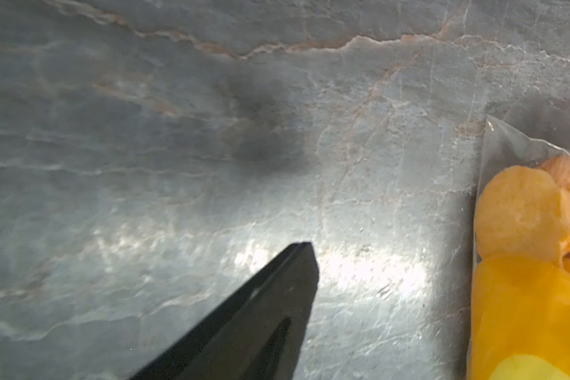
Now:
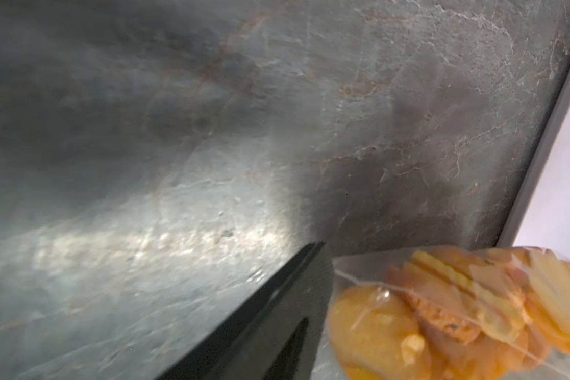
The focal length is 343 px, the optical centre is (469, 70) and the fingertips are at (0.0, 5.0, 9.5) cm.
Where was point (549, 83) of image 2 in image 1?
out of view
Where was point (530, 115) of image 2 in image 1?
out of view
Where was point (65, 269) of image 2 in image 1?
[262, 257]
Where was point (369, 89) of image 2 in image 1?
[480, 129]
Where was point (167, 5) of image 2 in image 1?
[337, 60]
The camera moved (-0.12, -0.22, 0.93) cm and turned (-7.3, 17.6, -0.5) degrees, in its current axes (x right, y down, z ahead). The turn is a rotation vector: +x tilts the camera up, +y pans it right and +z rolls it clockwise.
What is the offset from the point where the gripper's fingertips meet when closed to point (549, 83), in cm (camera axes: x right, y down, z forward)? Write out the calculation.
Match in image 1: out of view, so can't triangulate
Depth by eye: about 22.6 cm
Right of the camera = (x - centre x) * depth / focal length = (549 - 469) * 22.6 / 343 = 5.3 cm
Down from the camera = (y - centre y) * depth / focal length = (83 - 70) * 22.6 / 343 = 0.9 cm
From the fingertips = (right, down, depth) - fingertips = (5.3, 0.9, 22.6) - (0.0, 5.0, 9.5) = (5.3, -4.1, 13.1) cm
Between the fingers? no
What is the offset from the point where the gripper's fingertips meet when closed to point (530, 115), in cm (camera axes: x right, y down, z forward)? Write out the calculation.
Match in image 1: out of view, so can't triangulate
Depth by eye: about 22.1 cm
Right of the camera: about 3.9 cm
Down from the camera: about 2.7 cm
From the fingertips = (right, down, depth) - fingertips = (3.9, 2.7, 22.1) - (0.0, 5.0, 9.5) = (3.9, -2.3, 12.6) cm
Between the fingers? no
